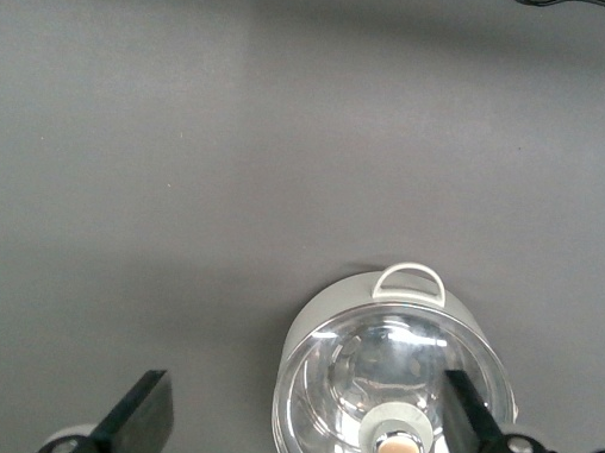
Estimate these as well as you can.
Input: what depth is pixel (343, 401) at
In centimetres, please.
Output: 55.9 cm.
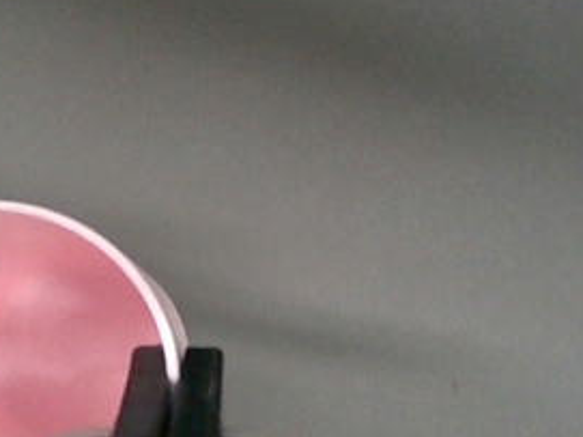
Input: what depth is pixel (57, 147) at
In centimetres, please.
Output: 30.8 cm.
